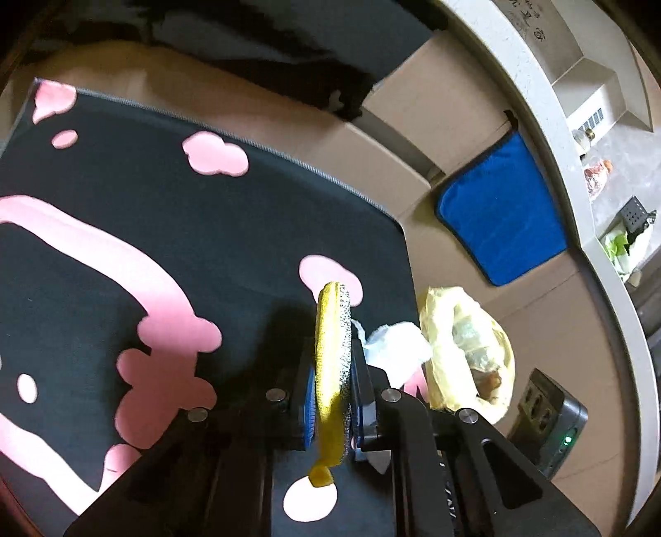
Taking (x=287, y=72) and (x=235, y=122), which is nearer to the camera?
(x=287, y=72)

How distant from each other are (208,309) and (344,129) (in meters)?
0.242

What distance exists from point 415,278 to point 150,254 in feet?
1.466

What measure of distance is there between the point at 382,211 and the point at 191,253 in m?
0.270

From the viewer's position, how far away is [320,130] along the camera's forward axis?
26.2cm

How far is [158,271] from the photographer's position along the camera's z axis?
0.157 metres

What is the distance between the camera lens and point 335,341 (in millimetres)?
100

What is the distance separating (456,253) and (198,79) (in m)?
0.486

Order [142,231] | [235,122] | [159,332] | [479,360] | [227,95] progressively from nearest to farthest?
[159,332] < [142,231] < [227,95] < [235,122] < [479,360]

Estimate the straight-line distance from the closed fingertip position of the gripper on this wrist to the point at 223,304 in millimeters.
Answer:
95

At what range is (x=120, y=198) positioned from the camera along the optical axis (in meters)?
0.156

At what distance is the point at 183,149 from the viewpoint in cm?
21.7

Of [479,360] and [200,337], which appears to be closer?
[200,337]

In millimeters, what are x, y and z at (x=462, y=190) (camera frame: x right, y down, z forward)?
(185, -126, 310)

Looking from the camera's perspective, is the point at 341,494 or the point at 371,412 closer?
the point at 371,412

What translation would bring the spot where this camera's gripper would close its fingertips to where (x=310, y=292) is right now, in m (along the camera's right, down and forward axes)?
(-0.019, -0.022, 0.099)

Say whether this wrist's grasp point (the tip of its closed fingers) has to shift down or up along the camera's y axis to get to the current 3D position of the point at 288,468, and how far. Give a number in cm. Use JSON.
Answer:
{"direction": "down", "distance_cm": 9.9}

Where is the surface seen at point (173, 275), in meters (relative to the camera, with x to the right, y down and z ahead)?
(-0.117, -0.003, 0.163)

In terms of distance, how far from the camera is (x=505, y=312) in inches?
21.11

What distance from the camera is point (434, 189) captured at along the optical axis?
32.5 centimetres

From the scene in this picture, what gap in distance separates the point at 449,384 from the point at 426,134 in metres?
0.307

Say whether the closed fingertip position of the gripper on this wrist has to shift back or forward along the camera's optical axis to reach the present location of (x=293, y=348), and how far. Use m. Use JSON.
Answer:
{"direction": "forward", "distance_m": 0.063}

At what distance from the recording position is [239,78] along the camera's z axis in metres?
0.201

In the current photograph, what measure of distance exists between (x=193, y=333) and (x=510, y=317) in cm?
65.9

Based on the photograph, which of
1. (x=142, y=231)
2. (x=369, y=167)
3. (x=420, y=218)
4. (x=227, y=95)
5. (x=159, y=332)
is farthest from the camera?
(x=420, y=218)

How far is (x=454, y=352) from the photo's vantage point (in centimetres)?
27.5

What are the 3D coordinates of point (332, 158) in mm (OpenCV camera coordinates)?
(1, -151, 293)
